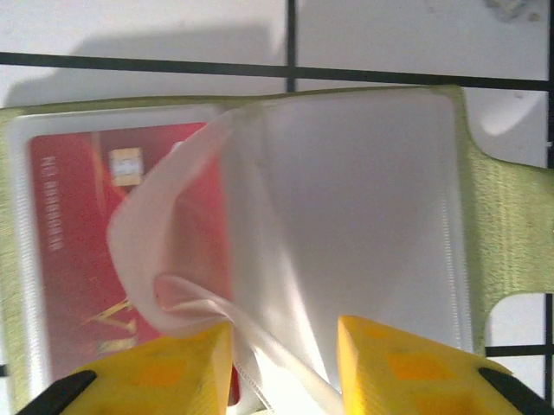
Input: Based on this photo, what's the distance between the point at (101, 337) and the red card located at (77, 225)? In millimeters, please.
Output: Approximately 36 millimeters
Input: what is distance of the red card located at (77, 225) to the camera
In millimeters, please.
Output: Approximately 104 millimeters
Input: Find the depth of the card holder located at (498, 225). In millimeters, please.
Output: Approximately 125 millimeters
Input: Estimate how far from the lens the point at (57, 95) is. In millimeters, please.
Output: Approximately 110 millimeters
Input: How far into the scene is the point at (307, 245), counting from the camera? In millimeters, please.
Output: Approximately 118 millimeters
